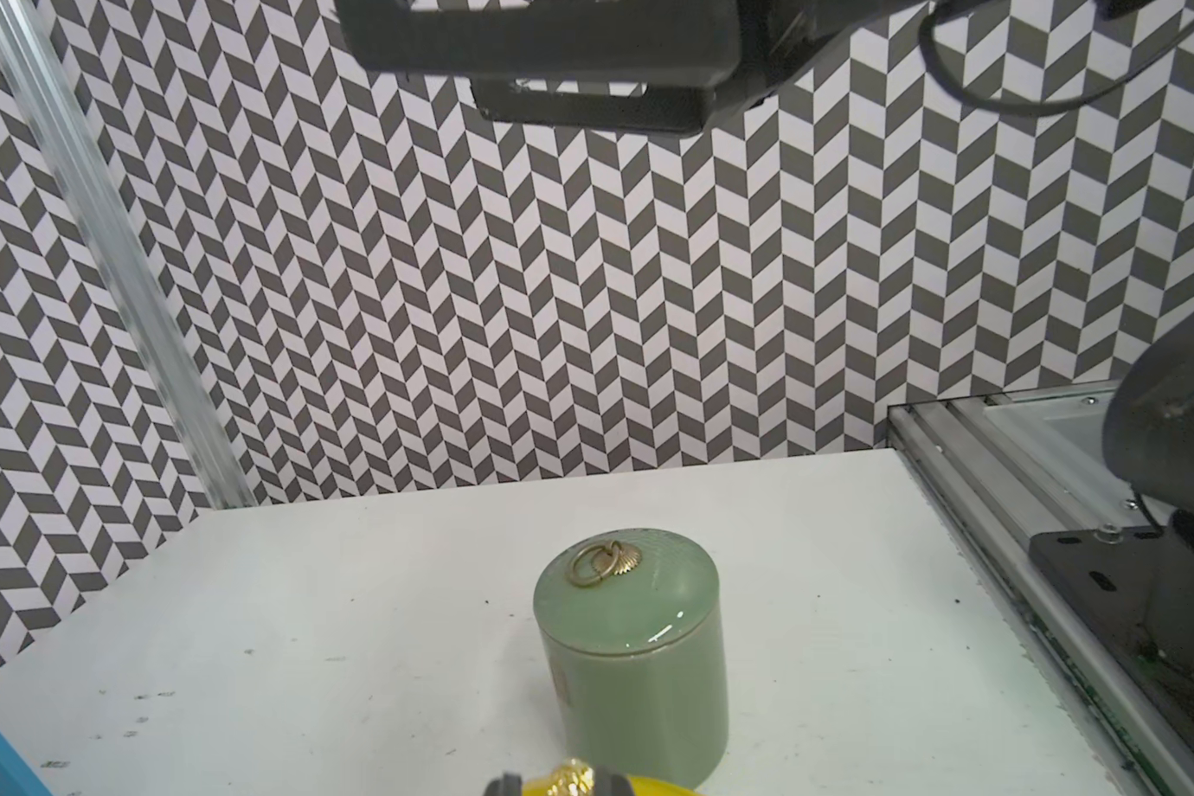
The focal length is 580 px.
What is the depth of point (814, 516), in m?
0.409
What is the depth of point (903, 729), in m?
0.261
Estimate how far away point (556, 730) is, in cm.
29.6
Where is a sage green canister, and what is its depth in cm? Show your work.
Pixel: (636, 651)
Edges: (548, 667), (724, 653)
Size in pixels = sqrt((724 - 548)^2 + (667 - 653)^2) = 177 px
Actual size ≈ 7.3 cm
Depth = focal length * actual size / size in pixels = 580 * 7.3 / 177 = 23.9 cm
